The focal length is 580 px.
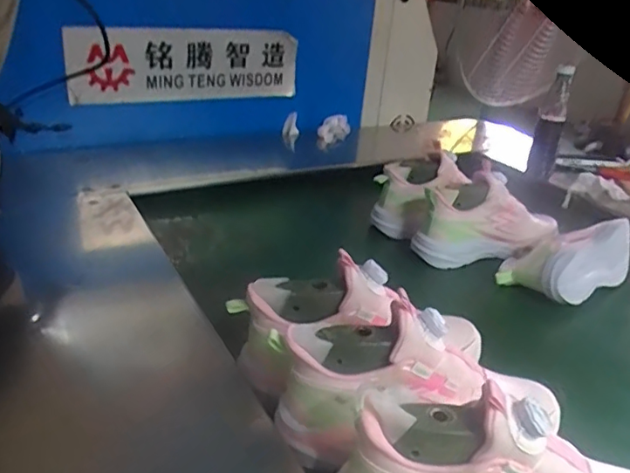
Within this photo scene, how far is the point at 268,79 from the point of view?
3.904 feet

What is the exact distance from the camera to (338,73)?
1.259 metres

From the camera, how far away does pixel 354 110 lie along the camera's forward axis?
4.315ft

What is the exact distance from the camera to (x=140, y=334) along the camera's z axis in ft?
4.301

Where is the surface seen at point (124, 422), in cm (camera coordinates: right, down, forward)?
(-47.8, 46.8, 144.7)

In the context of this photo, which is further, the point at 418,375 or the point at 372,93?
the point at 372,93

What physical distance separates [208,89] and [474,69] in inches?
28.71

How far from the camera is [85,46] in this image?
92.8 cm

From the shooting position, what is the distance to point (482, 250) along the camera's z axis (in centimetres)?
88.3

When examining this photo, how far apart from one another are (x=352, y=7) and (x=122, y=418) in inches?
43.78

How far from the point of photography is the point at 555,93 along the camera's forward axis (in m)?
1.113

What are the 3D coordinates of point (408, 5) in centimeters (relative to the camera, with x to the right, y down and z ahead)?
(20.4, -50.1, 125.2)

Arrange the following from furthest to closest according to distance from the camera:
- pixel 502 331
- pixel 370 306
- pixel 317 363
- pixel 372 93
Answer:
pixel 372 93
pixel 502 331
pixel 370 306
pixel 317 363

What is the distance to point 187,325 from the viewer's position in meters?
1.341

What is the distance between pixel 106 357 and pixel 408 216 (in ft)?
2.602

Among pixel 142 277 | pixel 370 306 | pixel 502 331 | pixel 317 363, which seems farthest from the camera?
pixel 142 277

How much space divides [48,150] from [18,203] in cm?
25.1

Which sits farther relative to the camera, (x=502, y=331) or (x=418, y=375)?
(x=502, y=331)

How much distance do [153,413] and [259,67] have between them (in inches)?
35.42

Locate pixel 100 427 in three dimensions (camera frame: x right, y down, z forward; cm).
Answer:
(-52.8, 47.0, 142.0)

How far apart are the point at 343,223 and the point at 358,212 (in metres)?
0.053

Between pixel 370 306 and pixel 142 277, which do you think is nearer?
pixel 370 306

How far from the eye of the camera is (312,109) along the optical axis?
127.8 cm
